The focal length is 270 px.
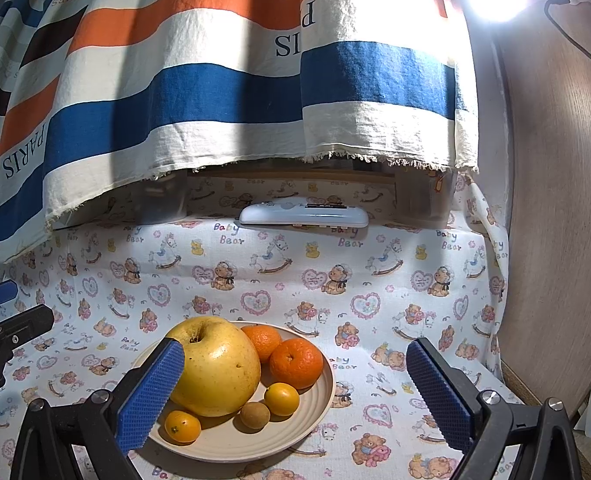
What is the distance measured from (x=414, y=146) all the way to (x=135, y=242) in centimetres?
33.0

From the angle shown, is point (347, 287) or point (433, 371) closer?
point (433, 371)

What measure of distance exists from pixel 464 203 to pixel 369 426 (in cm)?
32.4

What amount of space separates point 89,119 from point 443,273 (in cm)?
44.5

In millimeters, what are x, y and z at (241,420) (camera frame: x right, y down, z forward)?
(-45, 147, 179)

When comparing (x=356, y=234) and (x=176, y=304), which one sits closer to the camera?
(x=356, y=234)

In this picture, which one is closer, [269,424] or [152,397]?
[152,397]

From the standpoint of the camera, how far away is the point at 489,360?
0.26 m

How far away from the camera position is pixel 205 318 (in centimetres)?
20.5

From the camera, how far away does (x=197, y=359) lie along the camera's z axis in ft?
0.54

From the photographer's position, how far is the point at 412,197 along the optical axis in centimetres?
31.0

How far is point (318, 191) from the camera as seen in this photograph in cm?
40.7

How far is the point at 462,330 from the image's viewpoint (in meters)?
0.29

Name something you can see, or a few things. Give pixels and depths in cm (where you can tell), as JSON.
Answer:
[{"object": "brown round fruit", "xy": [254, 414], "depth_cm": 16.9}, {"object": "apple", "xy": [215, 366], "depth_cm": 16.5}, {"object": "plate", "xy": [318, 407]}]

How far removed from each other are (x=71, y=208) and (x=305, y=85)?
0.27m

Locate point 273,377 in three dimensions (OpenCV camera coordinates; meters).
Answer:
(-0.021, 0.134, 0.235)

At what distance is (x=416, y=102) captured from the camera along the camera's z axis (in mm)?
202

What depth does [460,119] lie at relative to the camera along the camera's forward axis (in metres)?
0.20
